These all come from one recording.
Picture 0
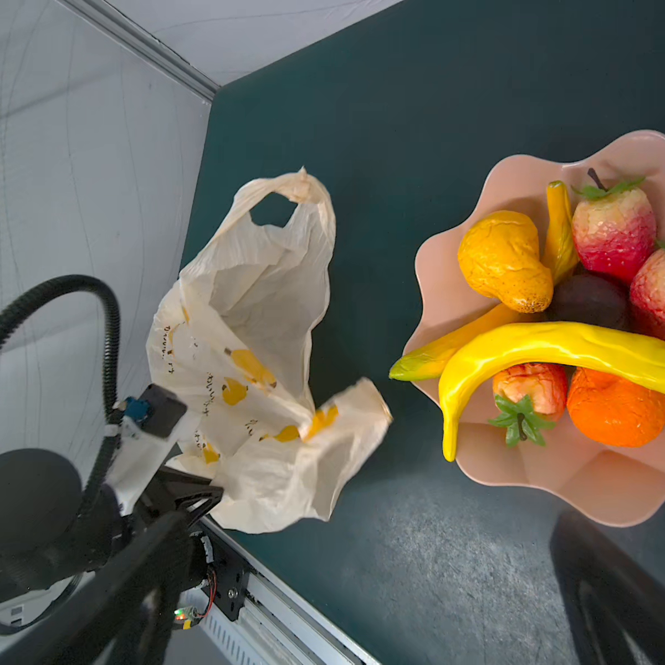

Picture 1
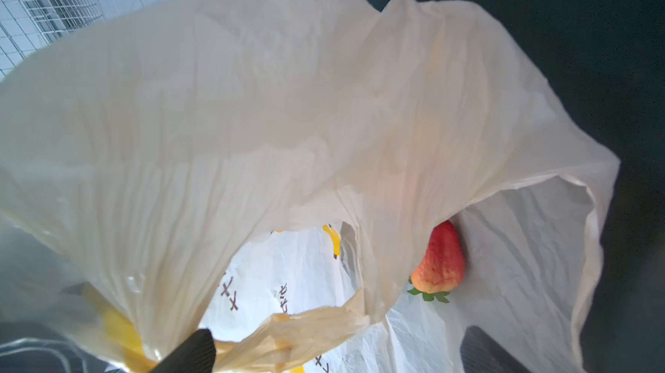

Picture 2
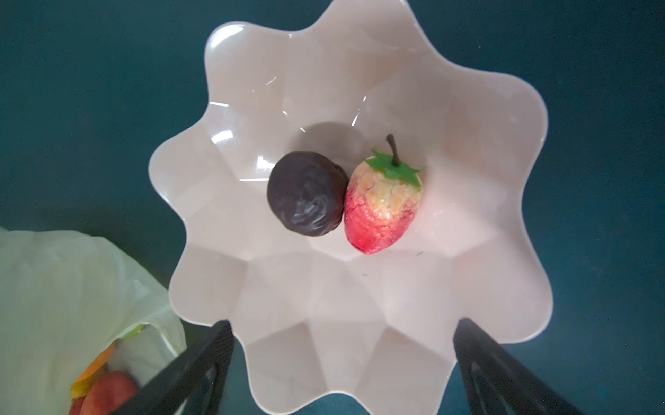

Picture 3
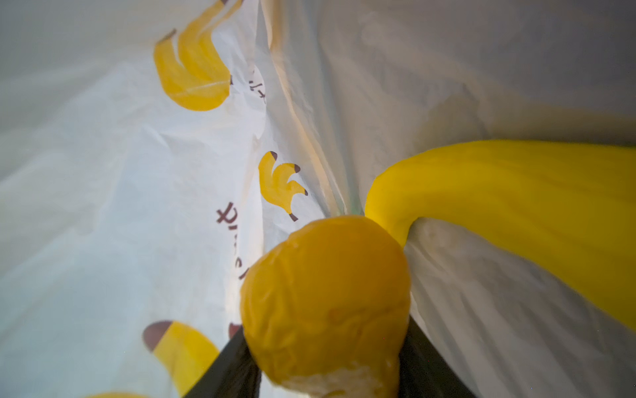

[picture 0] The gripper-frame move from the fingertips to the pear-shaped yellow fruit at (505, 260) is 0.112 m right, 0.004 m up and 0.213 m forward.
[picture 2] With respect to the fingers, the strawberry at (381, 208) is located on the right.
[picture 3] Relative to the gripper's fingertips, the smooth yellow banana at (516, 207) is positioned 0.060 m right, 0.055 m up and 0.003 m back.
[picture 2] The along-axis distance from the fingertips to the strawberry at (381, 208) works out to 0.065 m.
